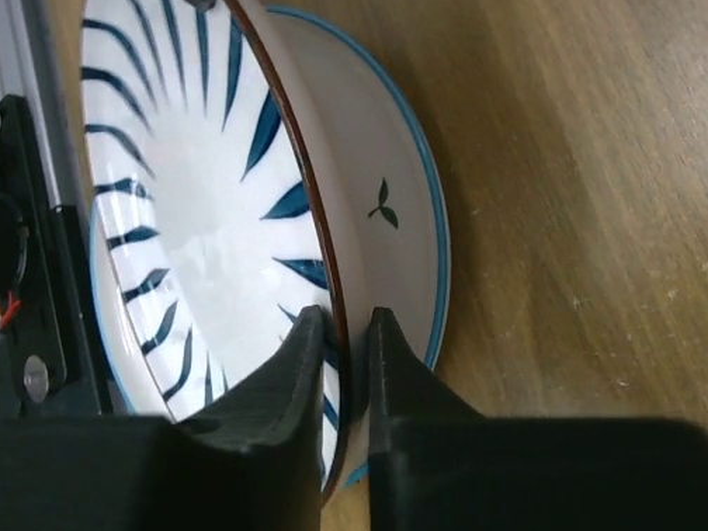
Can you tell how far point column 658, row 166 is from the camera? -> 6 inches
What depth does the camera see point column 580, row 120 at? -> 7 inches
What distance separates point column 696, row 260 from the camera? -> 6 inches
